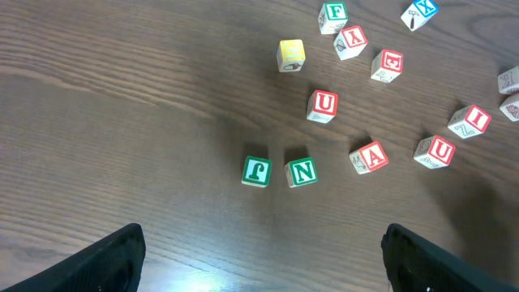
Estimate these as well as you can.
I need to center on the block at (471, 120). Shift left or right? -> right
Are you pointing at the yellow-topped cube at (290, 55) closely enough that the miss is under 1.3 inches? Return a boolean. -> false
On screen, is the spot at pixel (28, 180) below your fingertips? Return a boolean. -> false
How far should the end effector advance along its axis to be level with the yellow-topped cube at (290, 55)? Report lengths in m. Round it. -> 0.29 metres
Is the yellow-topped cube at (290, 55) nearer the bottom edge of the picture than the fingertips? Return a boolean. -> false
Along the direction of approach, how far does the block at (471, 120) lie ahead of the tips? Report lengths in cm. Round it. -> 25 centimetres
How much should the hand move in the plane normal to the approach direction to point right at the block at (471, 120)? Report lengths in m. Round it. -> right 0.28 metres, then down 0.05 metres
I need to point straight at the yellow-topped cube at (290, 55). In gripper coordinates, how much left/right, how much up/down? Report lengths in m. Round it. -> right 0.04 metres, then up 0.03 metres
